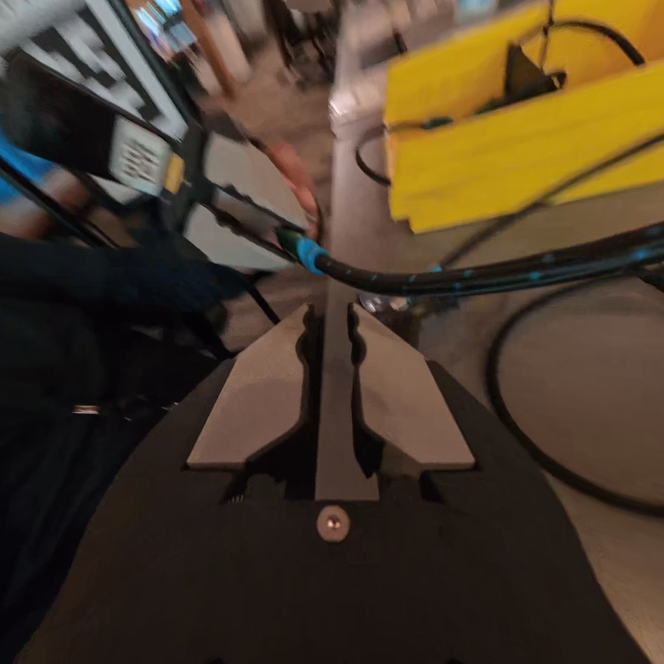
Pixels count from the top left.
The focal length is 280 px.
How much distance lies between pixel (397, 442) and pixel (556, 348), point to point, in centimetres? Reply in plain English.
Pixel (556, 348) lies at a distance from pixel (397, 442) of about 20.5cm.
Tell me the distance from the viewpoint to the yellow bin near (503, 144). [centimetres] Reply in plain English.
The yellow bin near (503, 144) appears at a camera distance of 23.3cm.
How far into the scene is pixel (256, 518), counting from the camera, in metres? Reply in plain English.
Looking through the camera, pixel (256, 518) is about 0.050m away.
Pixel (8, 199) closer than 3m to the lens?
yes
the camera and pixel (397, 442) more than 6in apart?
no
